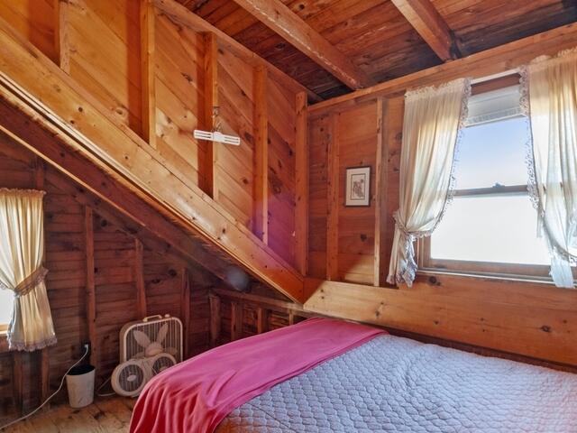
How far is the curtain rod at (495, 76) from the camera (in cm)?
204.5
